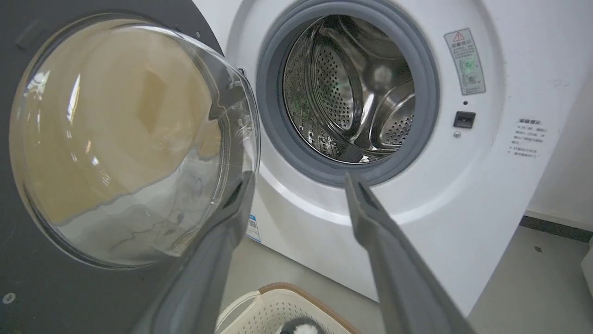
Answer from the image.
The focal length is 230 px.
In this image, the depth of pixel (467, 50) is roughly 268 mm.
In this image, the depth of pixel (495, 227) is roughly 319 mm.
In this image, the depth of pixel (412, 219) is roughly 389 mm.
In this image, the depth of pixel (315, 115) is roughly 832 mm.
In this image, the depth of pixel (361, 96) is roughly 740 mm.
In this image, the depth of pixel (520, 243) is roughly 677 mm.
